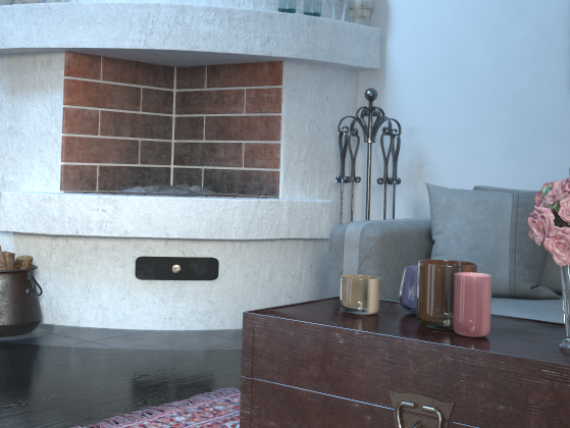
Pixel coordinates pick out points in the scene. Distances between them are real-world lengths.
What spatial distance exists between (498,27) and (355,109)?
92 cm

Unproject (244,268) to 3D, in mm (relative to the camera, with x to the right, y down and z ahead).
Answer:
(-207, 274, 4616)

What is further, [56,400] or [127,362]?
[127,362]

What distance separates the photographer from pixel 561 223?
1771mm

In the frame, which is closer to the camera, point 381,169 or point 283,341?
point 283,341

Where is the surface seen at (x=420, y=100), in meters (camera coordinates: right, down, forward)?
(0.72, -0.60, 4.78)

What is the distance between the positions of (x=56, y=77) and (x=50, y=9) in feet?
1.16

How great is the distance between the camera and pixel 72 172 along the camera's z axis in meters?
4.57

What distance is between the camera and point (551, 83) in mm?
4339

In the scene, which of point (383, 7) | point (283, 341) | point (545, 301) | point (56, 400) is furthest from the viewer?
point (383, 7)

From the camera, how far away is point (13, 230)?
177 inches

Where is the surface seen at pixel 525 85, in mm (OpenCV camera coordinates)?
(1184, -634, 4417)

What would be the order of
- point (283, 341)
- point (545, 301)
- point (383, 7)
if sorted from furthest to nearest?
point (383, 7) > point (545, 301) > point (283, 341)

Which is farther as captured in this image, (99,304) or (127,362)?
(99,304)

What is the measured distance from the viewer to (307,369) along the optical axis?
195 cm

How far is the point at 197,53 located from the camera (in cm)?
444

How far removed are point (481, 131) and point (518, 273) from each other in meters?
1.28

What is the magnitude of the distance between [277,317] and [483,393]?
496 mm

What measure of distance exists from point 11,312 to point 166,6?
1612 millimetres

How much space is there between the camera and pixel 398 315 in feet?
6.85

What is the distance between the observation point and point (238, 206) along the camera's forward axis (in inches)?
176

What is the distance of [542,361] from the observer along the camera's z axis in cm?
163

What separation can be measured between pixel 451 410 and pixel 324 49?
3122 millimetres
